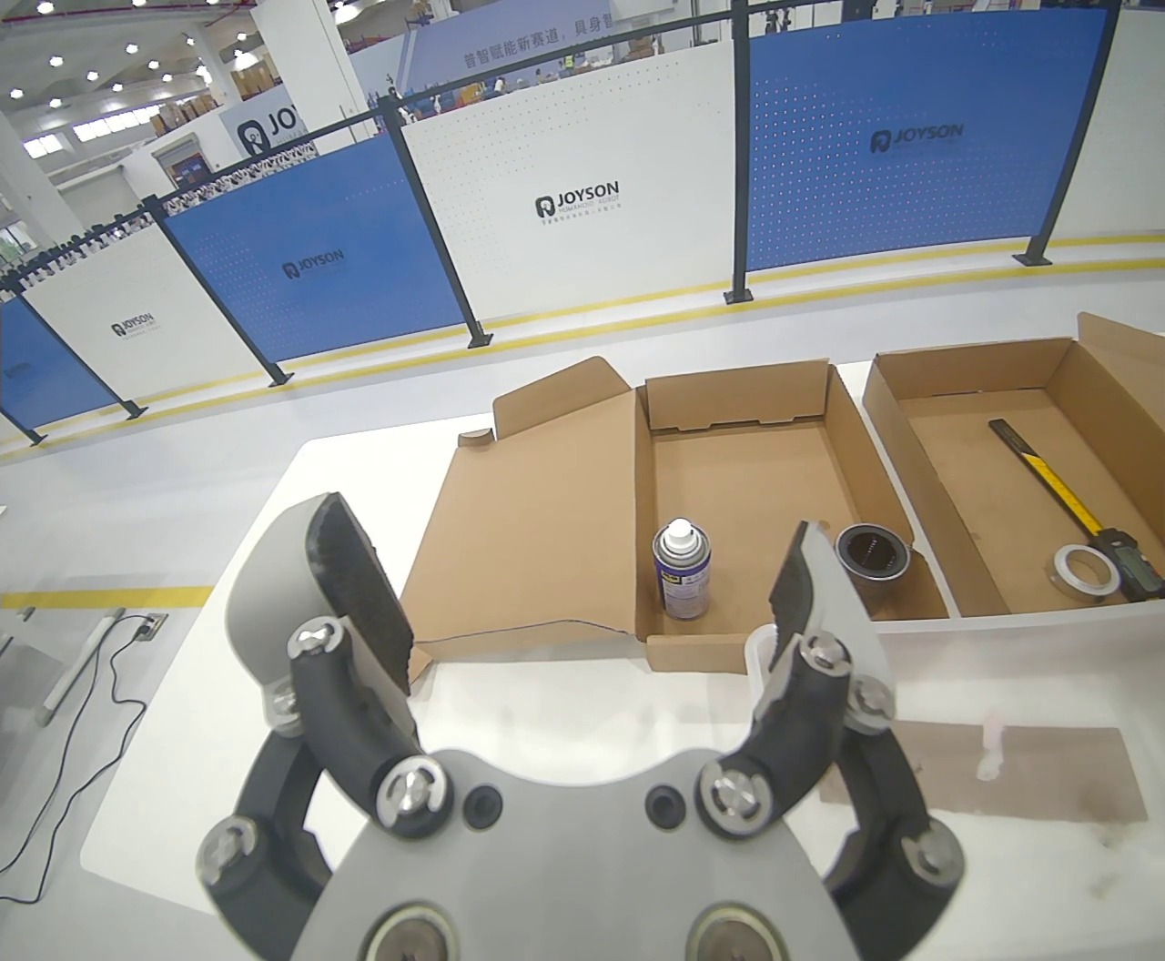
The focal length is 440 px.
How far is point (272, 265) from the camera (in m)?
2.332
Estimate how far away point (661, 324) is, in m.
2.213
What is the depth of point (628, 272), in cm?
229.0
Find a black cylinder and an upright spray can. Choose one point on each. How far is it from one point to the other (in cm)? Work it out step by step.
Black cylinder: pixel (870, 557), depth ≈ 33.1 cm
Upright spray can: pixel (682, 568), depth ≈ 32.5 cm
Offset across the image ≈ 14.9 cm
Depth offset = 33.1 - 32.5 = 0.6 cm
Total distance = sqrt(offset across the image^2 + depth offset^2) = sqrt(14.9^2 + 0.6^2) = 14.9 cm
